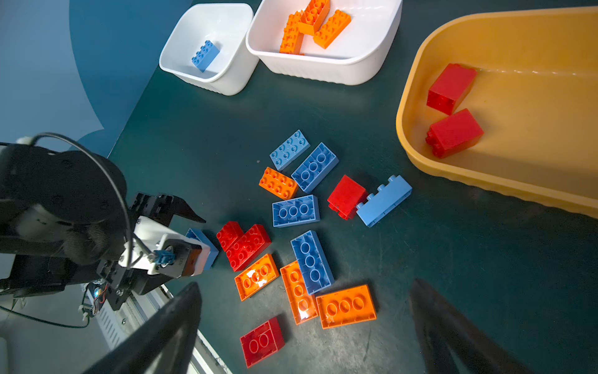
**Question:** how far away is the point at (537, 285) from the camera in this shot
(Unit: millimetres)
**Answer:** 197

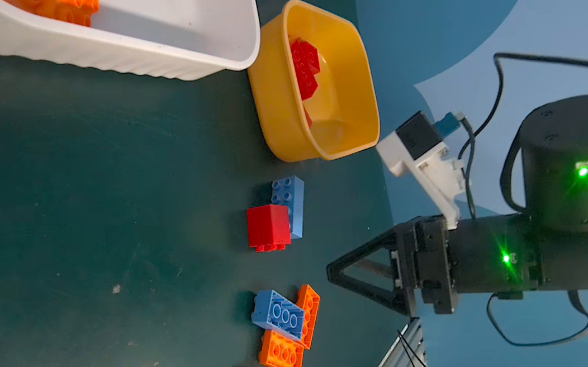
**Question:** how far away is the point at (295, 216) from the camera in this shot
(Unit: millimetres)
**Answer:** 407

